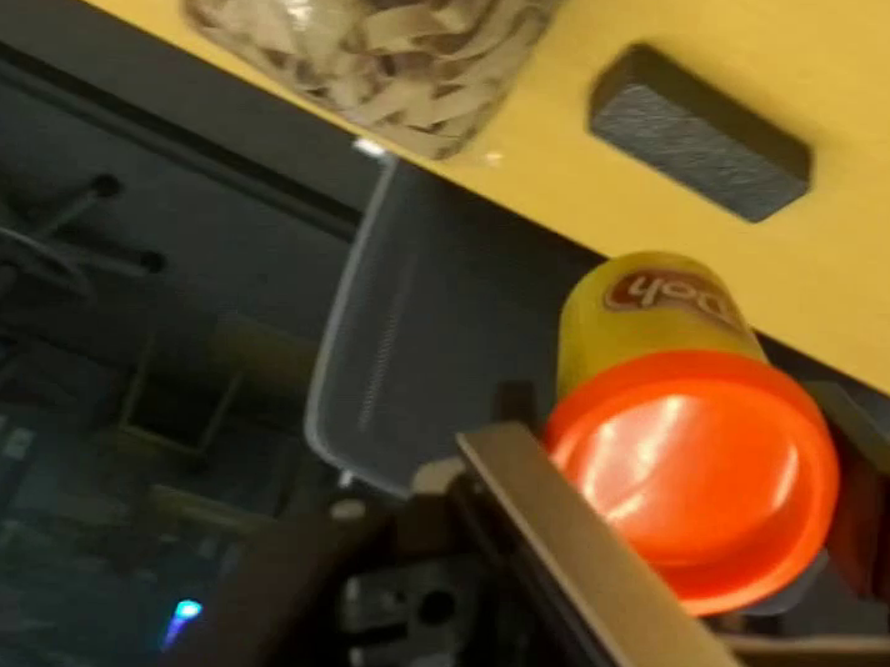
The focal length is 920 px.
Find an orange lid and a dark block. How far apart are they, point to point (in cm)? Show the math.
Orange lid: at (689, 439), depth: about 15.3 cm
Dark block: at (666, 118), depth: about 48.8 cm
Difference across the image: about 13.5 cm
Depth difference = 48.8 - 15.3 = 33.5 cm
Distance = sqrt(difference across the image^2 + depth difference^2) = sqrt(13.5^2 + 33.5^2) = 36.1 cm
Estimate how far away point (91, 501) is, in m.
3.405
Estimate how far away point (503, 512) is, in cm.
11.5
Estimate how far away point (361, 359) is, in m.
0.624
